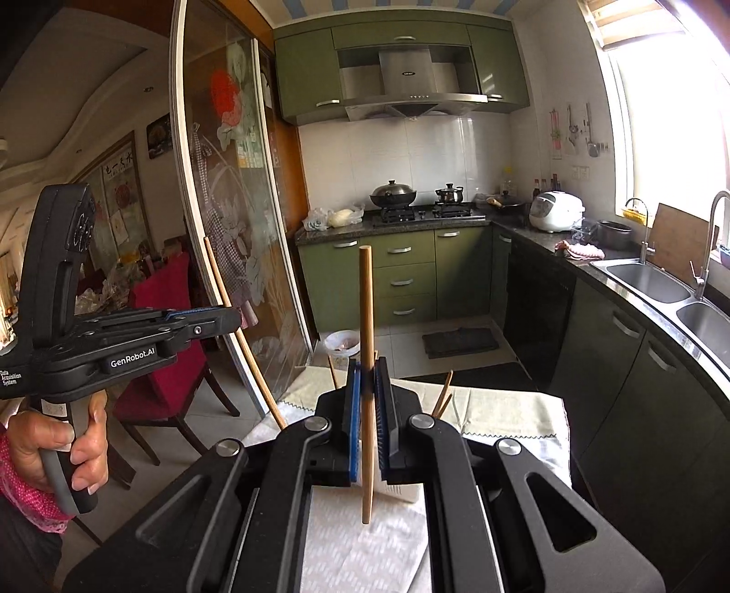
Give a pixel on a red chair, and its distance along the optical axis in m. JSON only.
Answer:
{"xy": [192, 378], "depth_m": 1.122}

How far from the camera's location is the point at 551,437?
37.4 cm

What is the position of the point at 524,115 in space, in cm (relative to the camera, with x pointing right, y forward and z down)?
(123.0, 152.1, -141.1)

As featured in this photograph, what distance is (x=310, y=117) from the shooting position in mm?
1642

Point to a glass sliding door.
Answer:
(219, 227)

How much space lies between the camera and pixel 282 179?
1667 mm

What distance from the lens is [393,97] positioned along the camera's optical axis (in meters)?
1.400

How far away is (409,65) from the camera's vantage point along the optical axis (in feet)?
4.552

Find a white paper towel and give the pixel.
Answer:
(365, 548)

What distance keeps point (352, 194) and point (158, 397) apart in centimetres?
190.2

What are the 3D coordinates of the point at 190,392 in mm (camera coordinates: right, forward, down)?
(-802, 1089, 430)

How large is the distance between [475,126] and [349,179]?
3.727 feet

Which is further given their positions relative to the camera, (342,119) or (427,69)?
(342,119)

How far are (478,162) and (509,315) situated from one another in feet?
4.191

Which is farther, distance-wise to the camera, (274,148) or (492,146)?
(492,146)

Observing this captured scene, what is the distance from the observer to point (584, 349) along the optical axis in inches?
32.07

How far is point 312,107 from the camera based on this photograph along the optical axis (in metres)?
1.494

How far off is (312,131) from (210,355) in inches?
78.56

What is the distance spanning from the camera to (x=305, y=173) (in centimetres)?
205.0

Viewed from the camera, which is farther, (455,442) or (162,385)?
(162,385)
